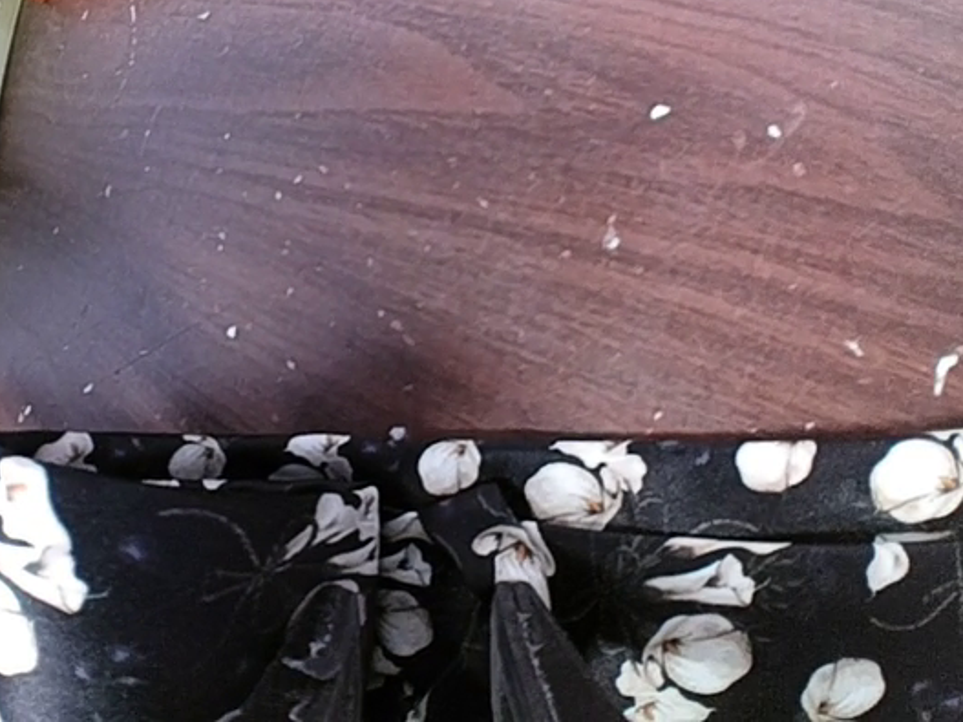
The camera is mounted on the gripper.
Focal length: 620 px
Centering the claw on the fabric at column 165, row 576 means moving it 3.3 centimetres left and 2.6 centimetres up.
